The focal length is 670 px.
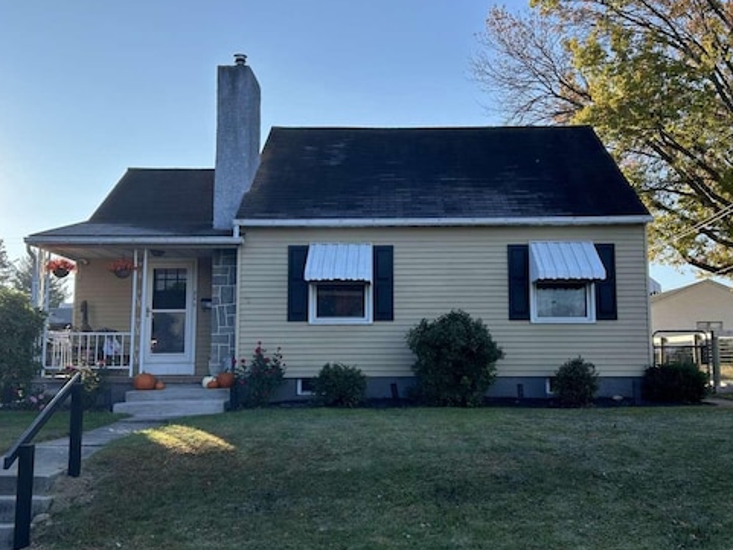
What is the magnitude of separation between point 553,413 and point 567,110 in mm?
14943

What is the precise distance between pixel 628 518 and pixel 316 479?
2.90 m

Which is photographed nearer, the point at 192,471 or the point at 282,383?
the point at 192,471

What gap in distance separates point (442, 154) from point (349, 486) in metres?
9.90

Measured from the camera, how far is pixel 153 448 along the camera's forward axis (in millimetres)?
7696

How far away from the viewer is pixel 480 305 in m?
12.4

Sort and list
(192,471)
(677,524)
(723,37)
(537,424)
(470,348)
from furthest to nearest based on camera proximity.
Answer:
(723,37), (470,348), (537,424), (192,471), (677,524)

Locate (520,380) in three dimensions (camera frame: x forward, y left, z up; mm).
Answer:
(12312, -2847, -1943)

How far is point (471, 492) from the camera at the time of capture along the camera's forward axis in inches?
244

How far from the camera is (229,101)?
1374 cm

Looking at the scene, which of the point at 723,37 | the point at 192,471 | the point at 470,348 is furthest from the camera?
the point at 723,37

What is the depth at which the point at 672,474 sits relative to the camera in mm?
6585

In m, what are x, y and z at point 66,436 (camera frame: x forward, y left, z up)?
(8.75, 3.86, -2.08)

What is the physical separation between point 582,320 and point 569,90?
12.5 metres

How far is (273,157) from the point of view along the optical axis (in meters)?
14.9

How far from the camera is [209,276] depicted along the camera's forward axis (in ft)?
44.0

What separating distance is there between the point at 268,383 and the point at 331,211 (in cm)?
348

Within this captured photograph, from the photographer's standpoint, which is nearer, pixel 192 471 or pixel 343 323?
pixel 192 471

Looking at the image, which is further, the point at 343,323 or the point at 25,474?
the point at 343,323

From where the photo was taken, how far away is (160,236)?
12.3 metres

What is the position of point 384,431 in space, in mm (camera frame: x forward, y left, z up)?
(8440, -233, -1977)

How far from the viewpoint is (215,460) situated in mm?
7176

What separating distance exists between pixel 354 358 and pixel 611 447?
5.70 meters
